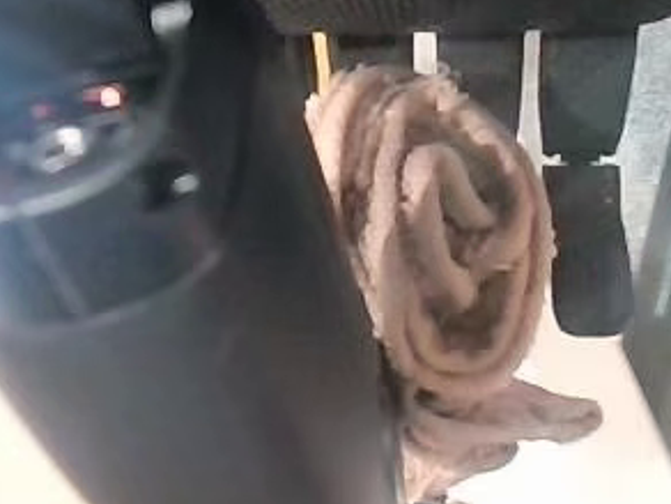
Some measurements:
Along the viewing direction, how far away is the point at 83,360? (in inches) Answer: 2.5 inches
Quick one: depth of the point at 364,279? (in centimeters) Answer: 9.2 centimeters
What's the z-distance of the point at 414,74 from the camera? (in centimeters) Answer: 10.3 centimeters
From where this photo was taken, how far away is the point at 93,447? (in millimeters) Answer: 72 millimeters
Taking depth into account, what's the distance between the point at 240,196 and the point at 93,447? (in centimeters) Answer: 3.0 centimeters
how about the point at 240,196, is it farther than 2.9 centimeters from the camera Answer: yes
